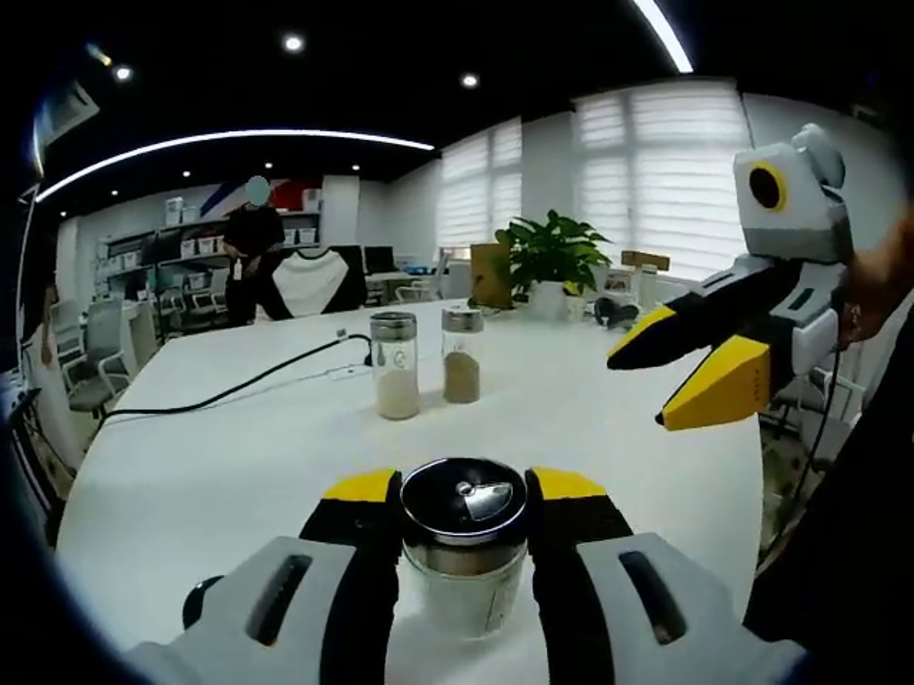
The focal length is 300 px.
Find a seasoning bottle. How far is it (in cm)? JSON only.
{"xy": [392, 327], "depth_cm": 32.2}
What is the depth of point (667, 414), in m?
0.085
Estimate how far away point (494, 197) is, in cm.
333.0
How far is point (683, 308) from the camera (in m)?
0.133
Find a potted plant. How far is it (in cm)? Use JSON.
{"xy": [553, 253], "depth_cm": 87.5}
